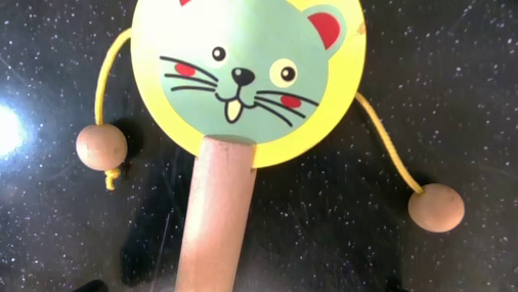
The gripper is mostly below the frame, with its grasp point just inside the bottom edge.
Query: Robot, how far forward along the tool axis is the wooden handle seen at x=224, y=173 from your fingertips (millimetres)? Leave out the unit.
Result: 6
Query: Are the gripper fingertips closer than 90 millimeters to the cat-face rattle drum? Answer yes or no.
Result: Yes.
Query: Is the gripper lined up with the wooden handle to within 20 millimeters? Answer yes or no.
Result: No.
